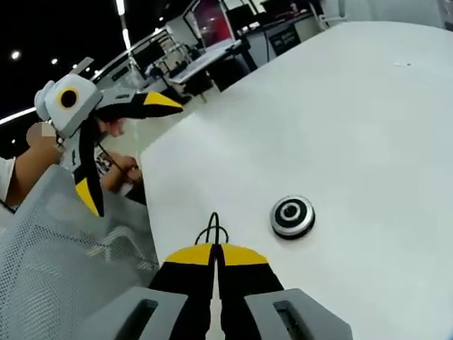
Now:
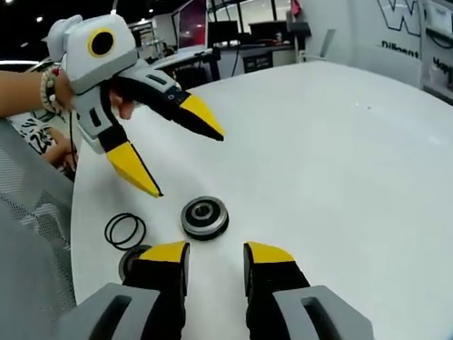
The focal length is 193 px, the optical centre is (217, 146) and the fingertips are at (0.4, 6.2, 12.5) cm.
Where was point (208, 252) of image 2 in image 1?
[298, 249]
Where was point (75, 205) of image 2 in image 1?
[152, 215]
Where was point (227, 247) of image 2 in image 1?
[317, 243]
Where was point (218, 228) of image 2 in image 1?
[307, 226]
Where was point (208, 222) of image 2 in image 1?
[297, 221]
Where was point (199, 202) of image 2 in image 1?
[286, 202]
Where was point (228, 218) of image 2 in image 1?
[314, 215]
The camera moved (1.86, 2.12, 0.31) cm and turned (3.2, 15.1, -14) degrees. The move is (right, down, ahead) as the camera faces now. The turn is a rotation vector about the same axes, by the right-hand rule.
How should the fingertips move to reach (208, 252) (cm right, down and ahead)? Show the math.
Match in image 1: (298, 249)
Lens distortion: too large to triangulate
Depth by eye ≈ 14.7 cm
Right of the camera ≈ -0.7 cm
Down from the camera ≈ 9.0 cm
From the fingertips = (right, down, depth) - fingertips = (-0.7, 9.0, 14.7) - (0.4, 6.2, 12.5) = (-1.1, 2.8, 2.2) cm
Would the fingertips close on that exact spot? no
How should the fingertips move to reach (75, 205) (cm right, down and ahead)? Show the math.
Match in image 1: (152, 215)
Lens distortion: too large to triangulate
Depth by eye ≈ 21.5 cm
Right of the camera ≈ -20.5 cm
Down from the camera ≈ 8.5 cm
From the fingertips = (right, down, depth) - fingertips = (-20.5, 8.5, 21.5) - (0.4, 6.2, 12.5) = (-20.9, 2.3, 9.0) cm
Would the fingertips close on that exact spot? no
